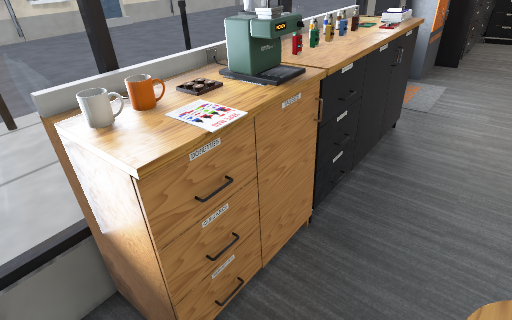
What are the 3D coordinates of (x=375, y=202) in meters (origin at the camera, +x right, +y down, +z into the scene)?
(0.741, 0.264, 1.920)

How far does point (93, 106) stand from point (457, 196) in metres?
2.05

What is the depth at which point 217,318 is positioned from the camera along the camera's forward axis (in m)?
1.33

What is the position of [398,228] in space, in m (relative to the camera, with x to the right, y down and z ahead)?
(0.794, 0.382, 1.726)

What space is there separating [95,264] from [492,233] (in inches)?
78.29

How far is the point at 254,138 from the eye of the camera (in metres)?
1.06

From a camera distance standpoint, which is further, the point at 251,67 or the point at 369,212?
the point at 369,212

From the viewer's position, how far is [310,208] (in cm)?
167.3

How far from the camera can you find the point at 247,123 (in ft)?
3.30

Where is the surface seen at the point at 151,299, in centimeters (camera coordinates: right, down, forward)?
(-38.3, 51.2, 113.6)

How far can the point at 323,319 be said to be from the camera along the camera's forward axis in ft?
4.28

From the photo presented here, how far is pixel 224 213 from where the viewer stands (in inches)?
41.57

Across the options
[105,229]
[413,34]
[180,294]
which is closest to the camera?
[180,294]

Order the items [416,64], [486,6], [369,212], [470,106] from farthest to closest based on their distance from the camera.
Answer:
1. [486,6]
2. [416,64]
3. [470,106]
4. [369,212]

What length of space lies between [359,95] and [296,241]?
887mm

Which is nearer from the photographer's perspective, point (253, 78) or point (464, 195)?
point (253, 78)

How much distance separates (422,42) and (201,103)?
11.657ft

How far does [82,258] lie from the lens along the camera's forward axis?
127.4 cm

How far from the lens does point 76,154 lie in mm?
927

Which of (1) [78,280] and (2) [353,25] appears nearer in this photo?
(1) [78,280]

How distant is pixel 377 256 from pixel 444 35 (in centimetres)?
376.9

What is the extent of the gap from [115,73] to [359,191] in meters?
1.58

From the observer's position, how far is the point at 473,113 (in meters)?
2.94
